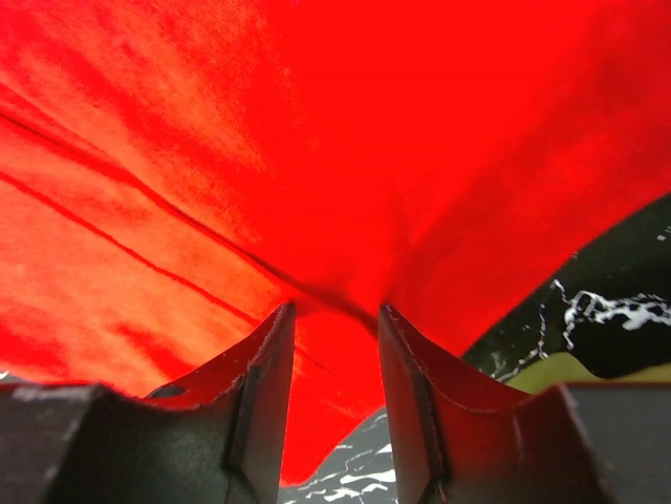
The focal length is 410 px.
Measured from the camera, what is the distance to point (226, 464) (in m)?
0.062

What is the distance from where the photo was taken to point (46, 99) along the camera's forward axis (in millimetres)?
112

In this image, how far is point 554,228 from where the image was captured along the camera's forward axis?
0.141 metres

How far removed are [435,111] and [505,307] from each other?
0.272ft

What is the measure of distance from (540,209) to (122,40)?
0.440 feet

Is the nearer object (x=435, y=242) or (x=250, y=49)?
(x=250, y=49)

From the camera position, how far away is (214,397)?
66mm

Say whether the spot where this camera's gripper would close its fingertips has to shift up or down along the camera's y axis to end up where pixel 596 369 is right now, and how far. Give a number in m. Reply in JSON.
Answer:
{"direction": "down", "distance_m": 0.030}

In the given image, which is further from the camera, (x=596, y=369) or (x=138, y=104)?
(x=596, y=369)

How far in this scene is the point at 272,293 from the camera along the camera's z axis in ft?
0.496

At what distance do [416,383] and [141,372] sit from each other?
5.35 inches

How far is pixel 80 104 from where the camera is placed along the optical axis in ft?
0.371

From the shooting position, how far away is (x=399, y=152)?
0.125 metres

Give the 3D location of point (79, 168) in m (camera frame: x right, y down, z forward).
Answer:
(-0.079, -0.027, 0.123)

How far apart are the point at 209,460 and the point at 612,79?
0.448ft

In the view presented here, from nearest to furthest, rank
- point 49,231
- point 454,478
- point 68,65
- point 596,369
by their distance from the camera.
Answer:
point 454,478 → point 68,65 → point 49,231 → point 596,369

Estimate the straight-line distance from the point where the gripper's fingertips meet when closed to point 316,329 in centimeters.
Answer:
1.7

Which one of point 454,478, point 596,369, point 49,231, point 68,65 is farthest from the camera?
point 596,369

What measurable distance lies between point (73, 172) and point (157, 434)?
0.108m

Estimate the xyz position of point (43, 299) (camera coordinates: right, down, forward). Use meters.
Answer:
(-0.109, 0.016, 0.149)

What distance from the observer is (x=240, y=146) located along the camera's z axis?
12.2cm

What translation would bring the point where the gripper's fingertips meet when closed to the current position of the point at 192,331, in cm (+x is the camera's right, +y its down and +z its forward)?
(-5.6, 1.0, 1.0)

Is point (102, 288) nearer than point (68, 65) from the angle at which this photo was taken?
No

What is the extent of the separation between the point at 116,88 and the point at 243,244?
5.8 centimetres

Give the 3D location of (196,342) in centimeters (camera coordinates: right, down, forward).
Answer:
(-5.7, 3.4, 16.3)

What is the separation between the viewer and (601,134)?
0.406 ft

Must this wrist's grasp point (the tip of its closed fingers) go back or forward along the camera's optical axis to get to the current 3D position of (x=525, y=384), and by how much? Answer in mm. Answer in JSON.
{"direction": "forward", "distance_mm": 25}
